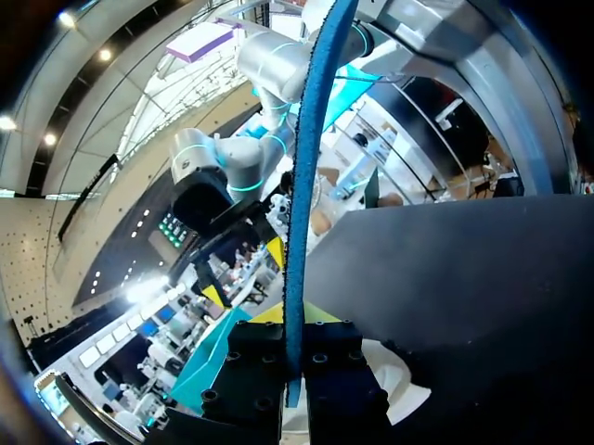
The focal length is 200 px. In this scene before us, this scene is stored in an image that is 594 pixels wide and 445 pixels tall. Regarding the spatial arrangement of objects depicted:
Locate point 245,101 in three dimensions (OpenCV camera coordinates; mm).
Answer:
(-1620, -4093, 5306)

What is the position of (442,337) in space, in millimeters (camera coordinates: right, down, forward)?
(179, 135, 160)

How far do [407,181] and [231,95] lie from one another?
562.6 centimetres

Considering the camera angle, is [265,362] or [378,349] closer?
[265,362]

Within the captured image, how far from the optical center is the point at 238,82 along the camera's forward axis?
461.0 centimetres

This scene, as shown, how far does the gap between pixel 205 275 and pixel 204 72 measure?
628.7cm

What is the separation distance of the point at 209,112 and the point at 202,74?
1.28m

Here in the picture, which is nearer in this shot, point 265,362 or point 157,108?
point 265,362

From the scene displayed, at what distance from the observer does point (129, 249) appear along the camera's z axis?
512.6cm

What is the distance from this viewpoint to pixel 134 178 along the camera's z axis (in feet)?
14.30

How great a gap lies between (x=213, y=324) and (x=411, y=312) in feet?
8.35

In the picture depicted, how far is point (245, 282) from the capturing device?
2.99 meters

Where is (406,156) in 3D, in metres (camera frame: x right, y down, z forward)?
(1.058, -0.678, 1.576)

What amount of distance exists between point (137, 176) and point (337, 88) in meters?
6.09

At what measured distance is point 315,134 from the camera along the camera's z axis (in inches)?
2.08

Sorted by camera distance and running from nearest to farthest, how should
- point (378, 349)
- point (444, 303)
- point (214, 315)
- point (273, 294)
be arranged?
point (378, 349), point (444, 303), point (273, 294), point (214, 315)

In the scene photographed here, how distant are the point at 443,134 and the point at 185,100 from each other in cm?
620.2

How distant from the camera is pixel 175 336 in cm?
435.9

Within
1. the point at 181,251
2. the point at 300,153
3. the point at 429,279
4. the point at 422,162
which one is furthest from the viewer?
the point at 181,251

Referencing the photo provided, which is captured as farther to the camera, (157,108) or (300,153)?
(157,108)

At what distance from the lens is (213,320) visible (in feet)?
7.42

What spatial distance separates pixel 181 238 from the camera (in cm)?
651.9

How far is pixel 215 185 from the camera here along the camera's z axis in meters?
0.23
